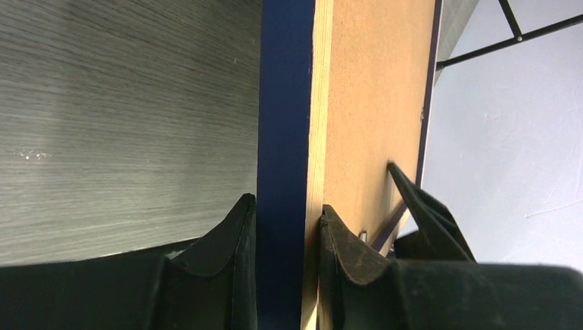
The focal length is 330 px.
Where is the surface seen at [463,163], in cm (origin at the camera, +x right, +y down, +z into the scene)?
(40.6, -0.3, 76.0)

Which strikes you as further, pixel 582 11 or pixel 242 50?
pixel 582 11

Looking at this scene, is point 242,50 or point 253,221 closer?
point 253,221

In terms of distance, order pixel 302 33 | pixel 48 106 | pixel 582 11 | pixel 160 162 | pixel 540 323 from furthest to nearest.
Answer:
pixel 582 11
pixel 160 162
pixel 48 106
pixel 302 33
pixel 540 323

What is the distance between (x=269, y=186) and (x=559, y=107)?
2.648ft

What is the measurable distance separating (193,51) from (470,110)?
716 mm

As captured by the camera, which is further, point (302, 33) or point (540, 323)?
point (302, 33)

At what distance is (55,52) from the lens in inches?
6.65

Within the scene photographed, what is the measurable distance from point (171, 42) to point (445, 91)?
28.72 inches

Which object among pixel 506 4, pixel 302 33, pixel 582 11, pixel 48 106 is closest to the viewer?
pixel 302 33

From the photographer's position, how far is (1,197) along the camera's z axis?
0.180 metres

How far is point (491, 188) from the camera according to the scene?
2.393ft

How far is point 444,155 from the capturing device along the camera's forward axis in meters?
0.781

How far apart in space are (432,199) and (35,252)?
30.4cm

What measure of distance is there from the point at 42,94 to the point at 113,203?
9.2cm

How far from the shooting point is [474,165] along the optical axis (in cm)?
74.8

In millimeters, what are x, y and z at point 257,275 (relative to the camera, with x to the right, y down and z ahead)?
(-12, 38, 113)

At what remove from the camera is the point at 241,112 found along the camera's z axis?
0.298 m

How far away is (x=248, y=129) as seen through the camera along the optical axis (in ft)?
1.038

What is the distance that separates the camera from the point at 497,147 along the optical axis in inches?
28.51

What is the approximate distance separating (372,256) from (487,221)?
0.788 m

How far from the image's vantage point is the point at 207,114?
0.268 meters

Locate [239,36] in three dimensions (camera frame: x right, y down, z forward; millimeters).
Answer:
(-41, -100, 256)
